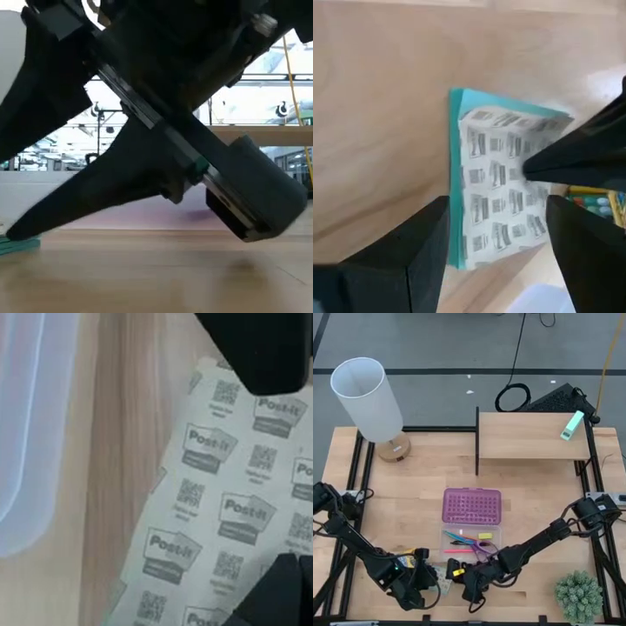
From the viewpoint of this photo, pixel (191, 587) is 9.8cm away.
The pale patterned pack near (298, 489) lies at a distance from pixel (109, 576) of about 4.5cm.
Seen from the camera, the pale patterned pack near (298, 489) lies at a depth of 9.6cm.
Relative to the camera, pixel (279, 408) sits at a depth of 10.1cm.
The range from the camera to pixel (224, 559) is 9.7cm.
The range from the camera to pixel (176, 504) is 10.3cm.
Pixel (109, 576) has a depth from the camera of 10.2cm.
